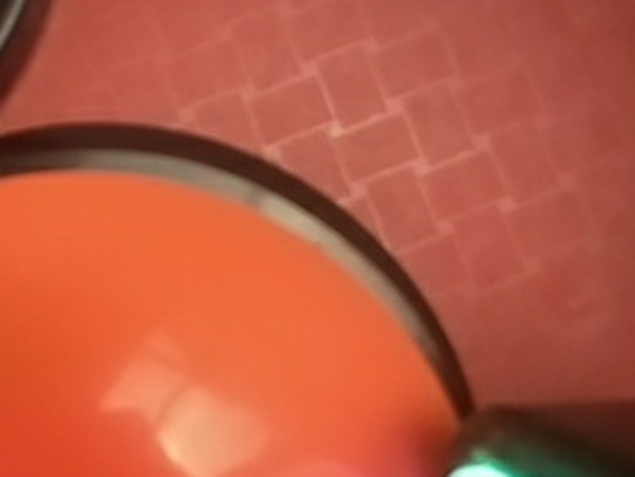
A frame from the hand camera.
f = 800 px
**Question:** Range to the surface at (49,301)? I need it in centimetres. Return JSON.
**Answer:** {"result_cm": 7}

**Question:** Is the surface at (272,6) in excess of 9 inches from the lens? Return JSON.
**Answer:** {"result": false}

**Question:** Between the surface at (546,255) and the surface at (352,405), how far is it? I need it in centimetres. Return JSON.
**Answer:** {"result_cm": 5}

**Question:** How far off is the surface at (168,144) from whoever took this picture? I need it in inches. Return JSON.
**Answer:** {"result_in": 3}

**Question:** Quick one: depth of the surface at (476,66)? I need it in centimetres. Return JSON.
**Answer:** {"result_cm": 11}

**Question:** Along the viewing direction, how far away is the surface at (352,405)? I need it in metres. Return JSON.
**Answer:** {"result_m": 0.07}

